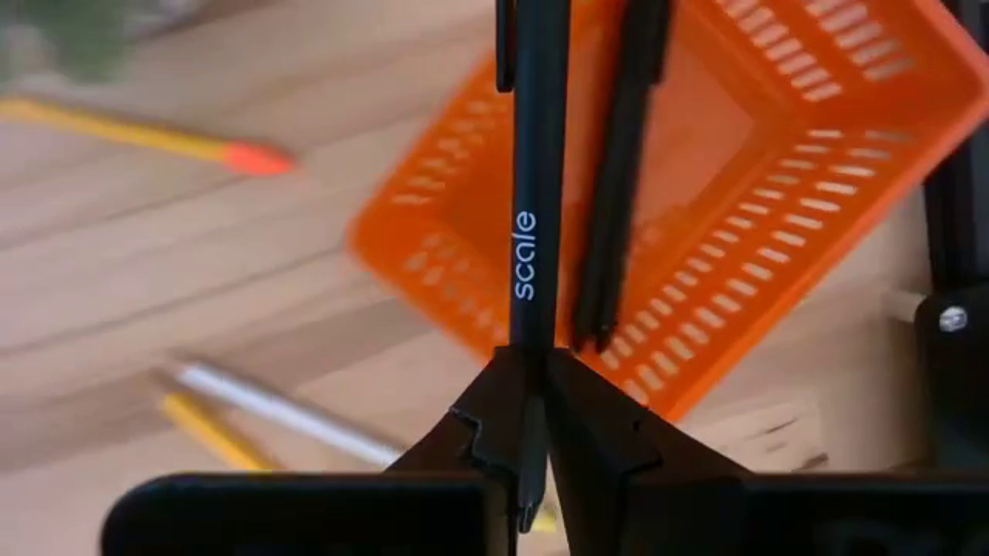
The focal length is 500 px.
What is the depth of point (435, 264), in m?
0.170
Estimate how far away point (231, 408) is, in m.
0.212
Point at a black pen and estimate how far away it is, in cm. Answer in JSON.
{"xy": [634, 98], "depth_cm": 17.7}
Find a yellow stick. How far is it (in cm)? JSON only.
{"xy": [190, 416], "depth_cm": 20.8}
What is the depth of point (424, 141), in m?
0.135
